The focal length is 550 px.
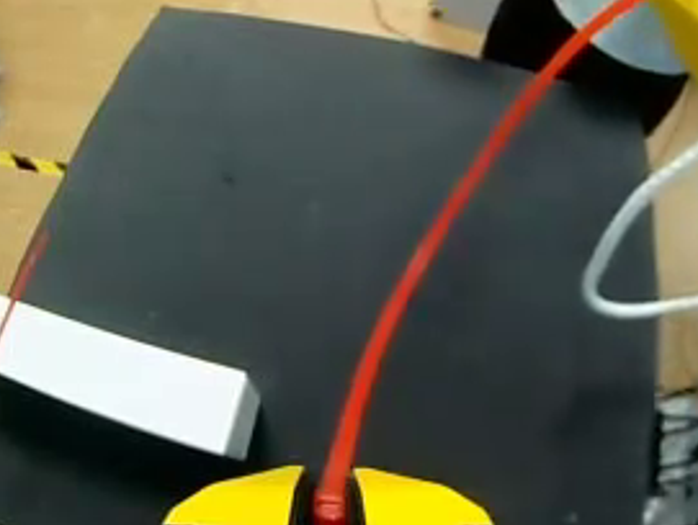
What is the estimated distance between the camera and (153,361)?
38.2 centimetres

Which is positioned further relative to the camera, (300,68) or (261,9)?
(261,9)

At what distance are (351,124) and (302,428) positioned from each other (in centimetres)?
34.1

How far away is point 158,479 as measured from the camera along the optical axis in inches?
17.60

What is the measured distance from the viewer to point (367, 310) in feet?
1.723

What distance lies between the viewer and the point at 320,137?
60.5cm

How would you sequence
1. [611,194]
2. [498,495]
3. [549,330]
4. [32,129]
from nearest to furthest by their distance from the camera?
[498,495]
[549,330]
[611,194]
[32,129]

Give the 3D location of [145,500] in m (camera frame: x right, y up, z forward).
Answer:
(-0.182, -0.218, 0.438)

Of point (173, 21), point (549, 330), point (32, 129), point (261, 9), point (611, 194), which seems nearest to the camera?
point (549, 330)

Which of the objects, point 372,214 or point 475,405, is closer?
point 475,405

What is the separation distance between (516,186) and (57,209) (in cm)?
51.6

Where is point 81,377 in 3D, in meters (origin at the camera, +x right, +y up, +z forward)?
(-0.202, -0.089, 0.373)

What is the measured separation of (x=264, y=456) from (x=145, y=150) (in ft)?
1.188

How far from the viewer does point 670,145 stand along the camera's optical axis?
1609mm

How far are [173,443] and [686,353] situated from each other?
1.395m

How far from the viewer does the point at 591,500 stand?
0.454 m

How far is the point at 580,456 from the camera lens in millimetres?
472

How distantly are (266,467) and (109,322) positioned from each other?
208mm

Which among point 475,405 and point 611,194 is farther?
point 611,194

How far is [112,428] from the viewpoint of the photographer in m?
0.462

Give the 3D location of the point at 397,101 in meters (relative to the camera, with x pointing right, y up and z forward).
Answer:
(0.059, 0.192, 0.631)

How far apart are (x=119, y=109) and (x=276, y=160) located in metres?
0.216

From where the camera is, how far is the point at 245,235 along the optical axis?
550 mm
